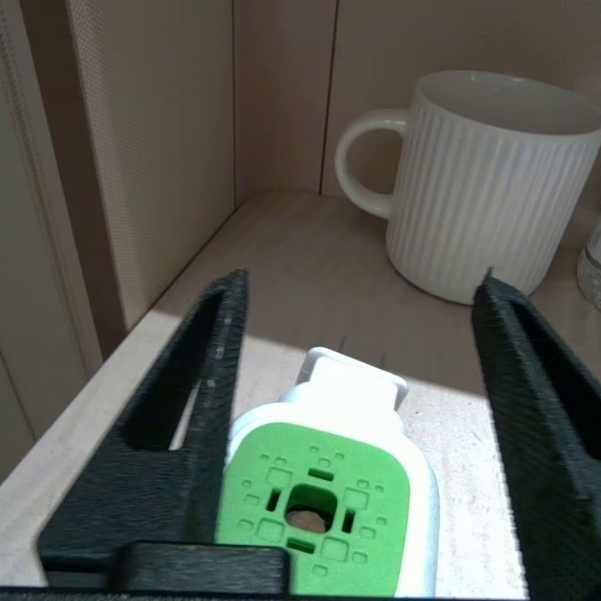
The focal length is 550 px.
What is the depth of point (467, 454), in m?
0.214
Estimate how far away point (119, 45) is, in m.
0.205
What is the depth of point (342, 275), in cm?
30.2
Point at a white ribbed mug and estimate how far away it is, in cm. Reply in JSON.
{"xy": [503, 134], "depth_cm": 23.8}
